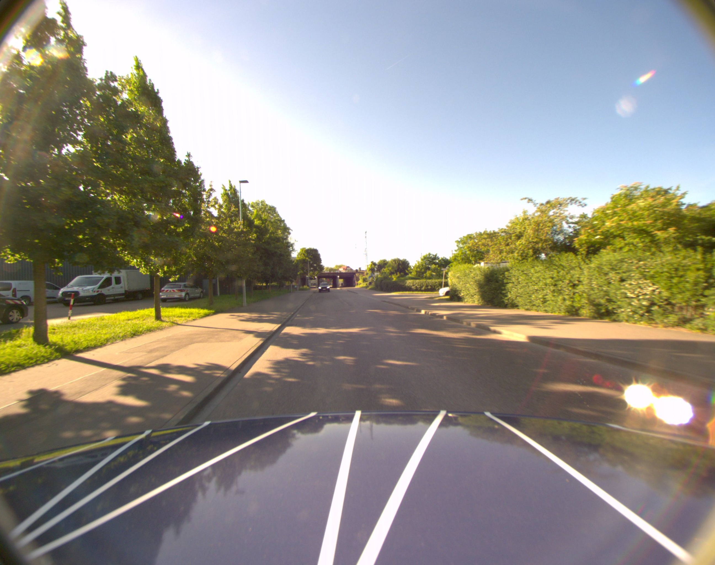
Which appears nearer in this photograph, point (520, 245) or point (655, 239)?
point (655, 239)

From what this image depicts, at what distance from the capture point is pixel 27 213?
472 centimetres

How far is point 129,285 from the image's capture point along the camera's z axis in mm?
20071

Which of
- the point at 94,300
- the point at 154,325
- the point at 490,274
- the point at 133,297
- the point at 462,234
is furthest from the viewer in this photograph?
the point at 462,234

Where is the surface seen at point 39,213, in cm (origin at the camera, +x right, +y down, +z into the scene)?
(-610, -137, 479)

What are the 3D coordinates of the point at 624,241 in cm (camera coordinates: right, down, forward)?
(749, -122, 709)

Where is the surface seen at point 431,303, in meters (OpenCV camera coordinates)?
(4.41, 1.09, 15.17)

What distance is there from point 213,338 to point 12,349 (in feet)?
13.7

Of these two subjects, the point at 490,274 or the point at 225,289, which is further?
the point at 225,289

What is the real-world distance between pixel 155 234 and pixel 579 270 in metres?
13.0

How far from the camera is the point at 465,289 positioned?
592 inches

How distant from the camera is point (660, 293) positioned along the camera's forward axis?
667 cm

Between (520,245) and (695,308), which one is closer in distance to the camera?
(695,308)

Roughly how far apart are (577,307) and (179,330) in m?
14.3

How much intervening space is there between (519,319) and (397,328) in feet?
13.5

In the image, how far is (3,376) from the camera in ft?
14.8

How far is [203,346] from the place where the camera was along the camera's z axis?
6706mm

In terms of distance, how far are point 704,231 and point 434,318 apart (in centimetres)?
871

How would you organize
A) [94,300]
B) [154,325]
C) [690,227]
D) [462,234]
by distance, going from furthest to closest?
[462,234] > [94,300] > [154,325] > [690,227]

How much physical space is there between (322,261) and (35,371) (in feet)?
231

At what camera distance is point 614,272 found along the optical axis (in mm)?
7468

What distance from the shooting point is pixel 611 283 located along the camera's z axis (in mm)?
7693

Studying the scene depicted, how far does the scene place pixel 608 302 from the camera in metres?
7.72
